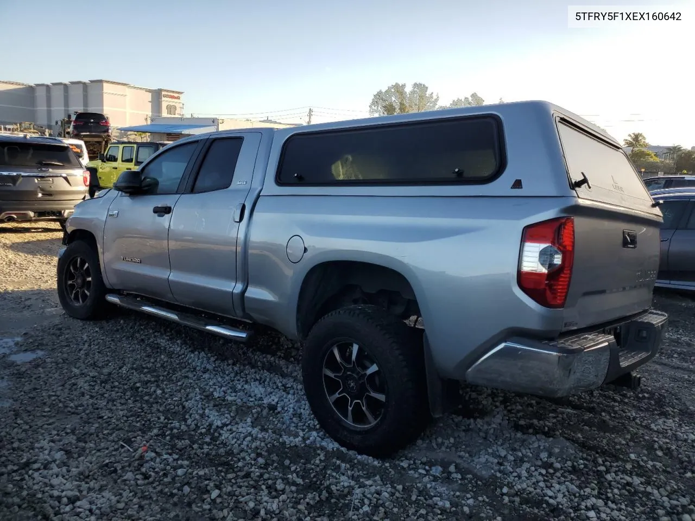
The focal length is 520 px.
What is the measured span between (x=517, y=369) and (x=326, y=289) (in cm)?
139

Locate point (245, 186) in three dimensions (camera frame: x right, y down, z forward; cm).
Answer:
(-75, -55, 388)

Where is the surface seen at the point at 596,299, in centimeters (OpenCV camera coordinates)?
(129, 20, 271)

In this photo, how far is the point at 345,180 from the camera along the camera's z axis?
10.9ft

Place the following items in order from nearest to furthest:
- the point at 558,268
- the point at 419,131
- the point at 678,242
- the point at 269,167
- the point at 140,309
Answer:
1. the point at 558,268
2. the point at 419,131
3. the point at 269,167
4. the point at 140,309
5. the point at 678,242

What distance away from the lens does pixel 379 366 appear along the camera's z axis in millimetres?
2844

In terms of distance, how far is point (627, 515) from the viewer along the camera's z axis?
2525 mm

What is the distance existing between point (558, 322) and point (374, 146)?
1.56 meters

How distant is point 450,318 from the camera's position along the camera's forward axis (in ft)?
8.66

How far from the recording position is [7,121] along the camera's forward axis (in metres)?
60.3

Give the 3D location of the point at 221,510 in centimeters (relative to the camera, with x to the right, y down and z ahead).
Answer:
(-60, 120, 250)

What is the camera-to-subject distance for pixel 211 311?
4109mm

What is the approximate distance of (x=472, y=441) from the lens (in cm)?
324

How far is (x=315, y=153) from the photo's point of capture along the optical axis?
3605 millimetres

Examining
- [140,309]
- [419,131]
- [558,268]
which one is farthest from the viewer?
[140,309]

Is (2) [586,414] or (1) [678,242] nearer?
(2) [586,414]

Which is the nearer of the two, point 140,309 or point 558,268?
point 558,268

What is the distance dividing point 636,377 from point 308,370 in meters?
1.99

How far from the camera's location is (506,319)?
8.07ft

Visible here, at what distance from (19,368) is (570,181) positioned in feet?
13.8

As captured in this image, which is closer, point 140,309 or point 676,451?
point 676,451

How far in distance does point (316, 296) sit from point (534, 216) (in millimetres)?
1526

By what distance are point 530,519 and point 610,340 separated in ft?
3.14
